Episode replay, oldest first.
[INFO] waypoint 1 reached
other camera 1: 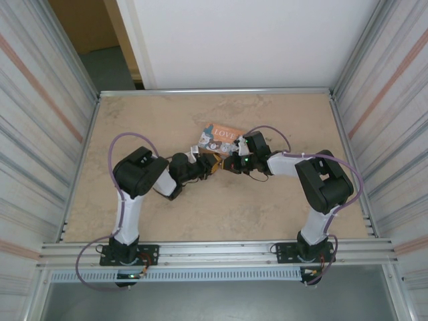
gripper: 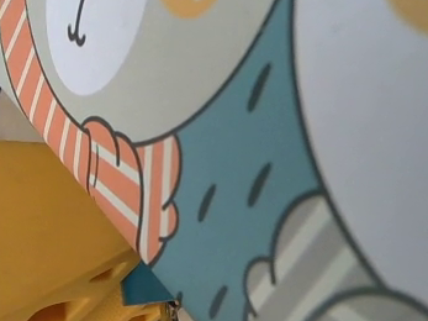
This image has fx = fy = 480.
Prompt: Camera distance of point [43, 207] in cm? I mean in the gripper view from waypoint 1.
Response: 7.3 cm

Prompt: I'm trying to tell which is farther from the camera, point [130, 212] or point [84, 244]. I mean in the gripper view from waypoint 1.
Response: Point [84, 244]

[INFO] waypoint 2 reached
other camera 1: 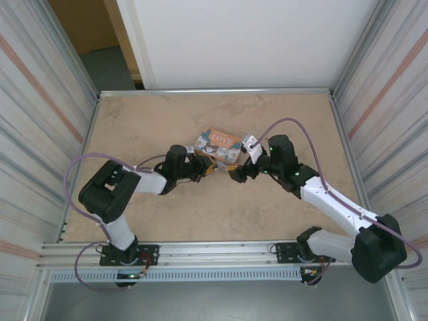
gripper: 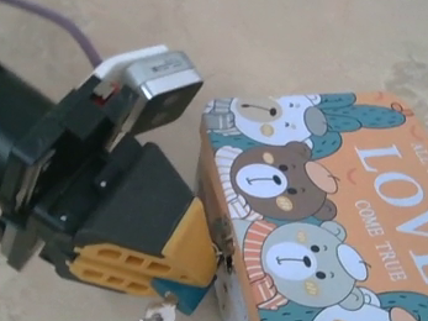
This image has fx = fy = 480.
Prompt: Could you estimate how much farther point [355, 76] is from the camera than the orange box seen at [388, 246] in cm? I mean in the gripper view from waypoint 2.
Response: 19.4 cm

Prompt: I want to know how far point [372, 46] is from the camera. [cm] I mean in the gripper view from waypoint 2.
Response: 45.9 cm

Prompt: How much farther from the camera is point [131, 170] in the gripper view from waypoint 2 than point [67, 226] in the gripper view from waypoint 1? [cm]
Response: 14.4 cm

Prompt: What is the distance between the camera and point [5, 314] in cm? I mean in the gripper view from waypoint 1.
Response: 6.6 cm

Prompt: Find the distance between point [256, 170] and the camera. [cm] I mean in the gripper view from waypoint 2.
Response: 25.8 cm

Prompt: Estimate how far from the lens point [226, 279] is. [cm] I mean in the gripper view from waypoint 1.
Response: 4.2 cm

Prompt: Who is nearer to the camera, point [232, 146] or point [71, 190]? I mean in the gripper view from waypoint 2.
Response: Point [71, 190]

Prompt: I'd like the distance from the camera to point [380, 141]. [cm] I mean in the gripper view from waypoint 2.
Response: 28.4 cm

